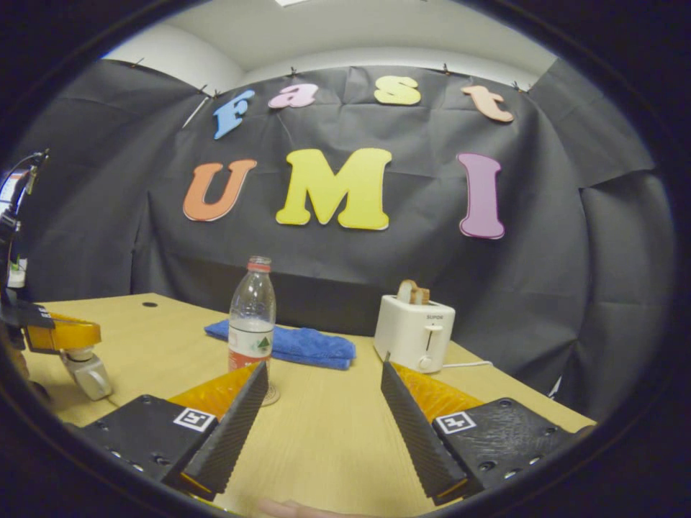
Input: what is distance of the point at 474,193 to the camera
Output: 59.7 cm
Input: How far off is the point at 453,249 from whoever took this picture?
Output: 61.0 cm
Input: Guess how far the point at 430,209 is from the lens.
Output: 62.9 cm
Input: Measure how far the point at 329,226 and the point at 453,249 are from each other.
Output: 37.8 cm
